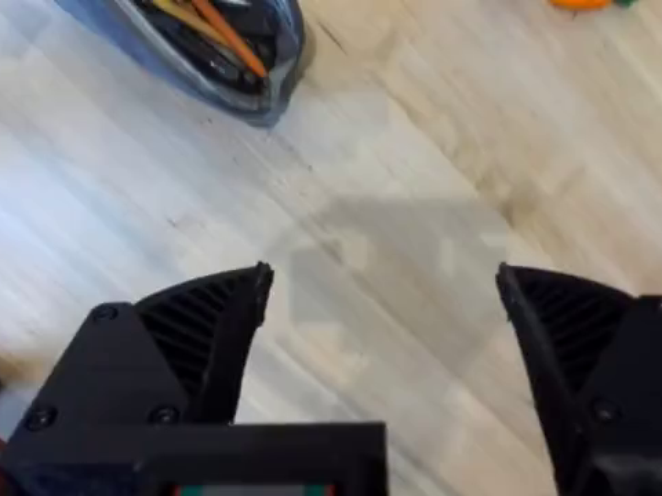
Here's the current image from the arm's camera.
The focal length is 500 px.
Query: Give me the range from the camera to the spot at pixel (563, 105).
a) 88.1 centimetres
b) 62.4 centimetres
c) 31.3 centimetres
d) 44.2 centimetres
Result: d)
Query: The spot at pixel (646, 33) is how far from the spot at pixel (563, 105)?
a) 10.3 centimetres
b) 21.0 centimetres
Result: a)
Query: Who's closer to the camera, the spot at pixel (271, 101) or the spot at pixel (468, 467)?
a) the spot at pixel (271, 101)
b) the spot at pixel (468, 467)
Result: a)
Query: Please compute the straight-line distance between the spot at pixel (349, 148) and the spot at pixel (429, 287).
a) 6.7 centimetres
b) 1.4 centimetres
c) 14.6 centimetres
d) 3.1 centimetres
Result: c)
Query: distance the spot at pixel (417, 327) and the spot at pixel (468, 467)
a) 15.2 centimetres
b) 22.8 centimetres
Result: a)
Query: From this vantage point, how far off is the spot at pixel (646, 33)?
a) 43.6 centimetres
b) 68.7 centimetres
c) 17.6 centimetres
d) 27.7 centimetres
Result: a)
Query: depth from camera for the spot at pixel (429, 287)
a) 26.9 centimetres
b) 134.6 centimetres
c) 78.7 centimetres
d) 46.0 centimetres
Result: d)
